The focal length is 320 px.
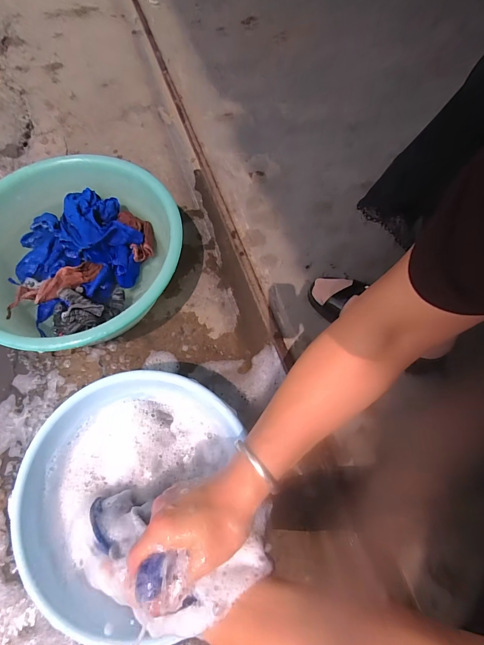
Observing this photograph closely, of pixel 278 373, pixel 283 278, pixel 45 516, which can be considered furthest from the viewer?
pixel 283 278

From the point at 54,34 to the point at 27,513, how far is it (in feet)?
3.85

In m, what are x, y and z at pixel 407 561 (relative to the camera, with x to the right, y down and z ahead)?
(0.225, 0.336, 0.479)

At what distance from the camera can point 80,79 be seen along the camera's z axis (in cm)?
81.0

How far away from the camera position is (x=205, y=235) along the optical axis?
2.140ft

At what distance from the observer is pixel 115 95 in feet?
2.59

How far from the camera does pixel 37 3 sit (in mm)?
951

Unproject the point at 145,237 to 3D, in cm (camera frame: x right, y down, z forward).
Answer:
(-17.6, -14.9, 56.0)

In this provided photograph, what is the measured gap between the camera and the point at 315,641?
24.3 cm

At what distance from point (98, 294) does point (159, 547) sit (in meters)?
0.38

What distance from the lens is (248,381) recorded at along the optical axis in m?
0.53

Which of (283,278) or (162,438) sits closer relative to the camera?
(162,438)

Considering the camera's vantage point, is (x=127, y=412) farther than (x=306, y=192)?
No

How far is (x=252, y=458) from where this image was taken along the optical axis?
288 millimetres

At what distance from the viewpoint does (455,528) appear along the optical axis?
0.51 metres

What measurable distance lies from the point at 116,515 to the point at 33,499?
0.349ft

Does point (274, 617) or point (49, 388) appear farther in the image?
point (49, 388)

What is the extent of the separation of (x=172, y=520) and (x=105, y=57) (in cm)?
111.4

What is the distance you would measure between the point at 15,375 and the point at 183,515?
40.6 cm

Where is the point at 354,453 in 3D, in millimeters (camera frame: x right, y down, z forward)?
(166, 205, 521)

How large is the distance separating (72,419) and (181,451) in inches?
6.12

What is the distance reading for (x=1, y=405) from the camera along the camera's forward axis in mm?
467

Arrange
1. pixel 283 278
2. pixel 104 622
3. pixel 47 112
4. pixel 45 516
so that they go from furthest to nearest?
pixel 47 112, pixel 283 278, pixel 45 516, pixel 104 622
